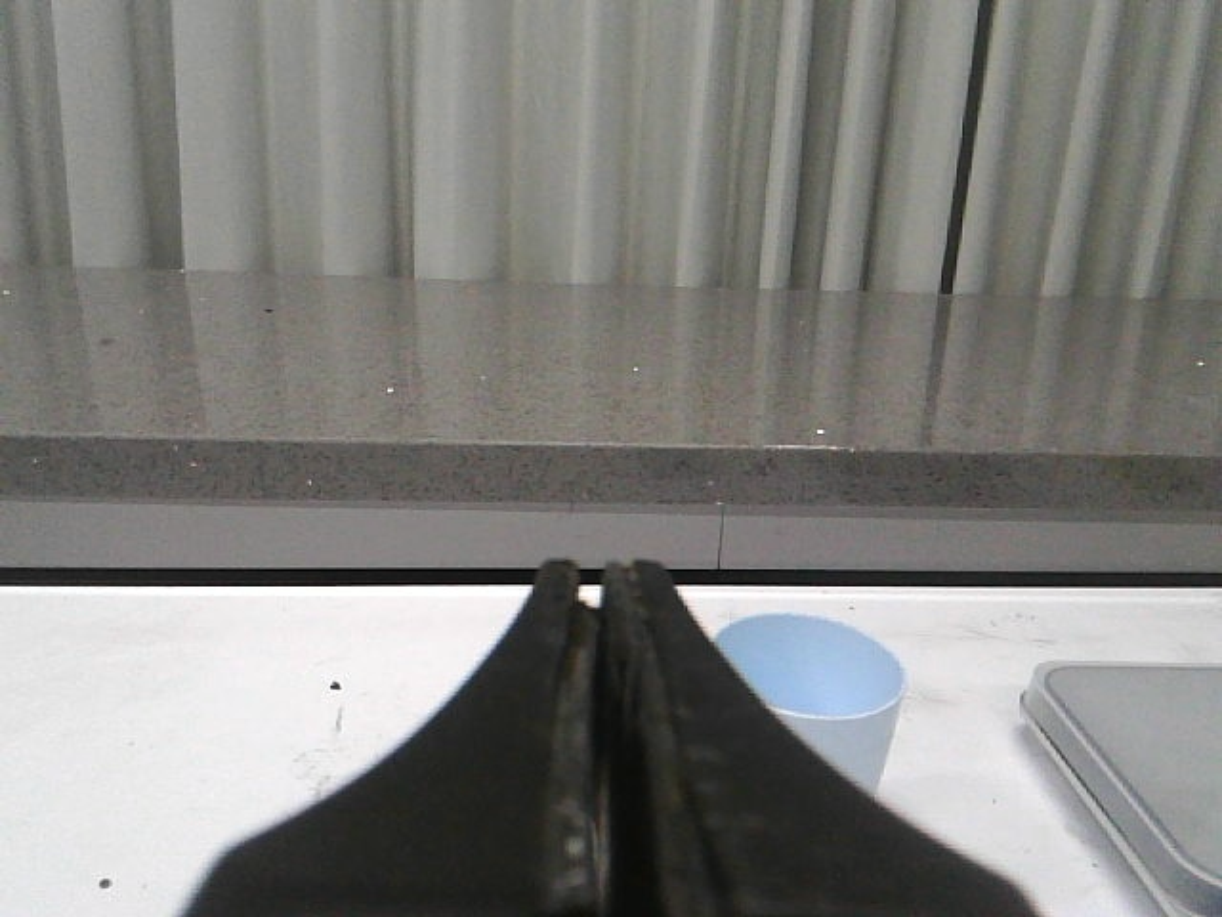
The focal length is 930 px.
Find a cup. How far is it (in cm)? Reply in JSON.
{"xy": [820, 694], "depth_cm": 40.5}
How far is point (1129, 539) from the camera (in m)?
0.616
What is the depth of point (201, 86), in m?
1.052
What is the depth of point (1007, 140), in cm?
116.4
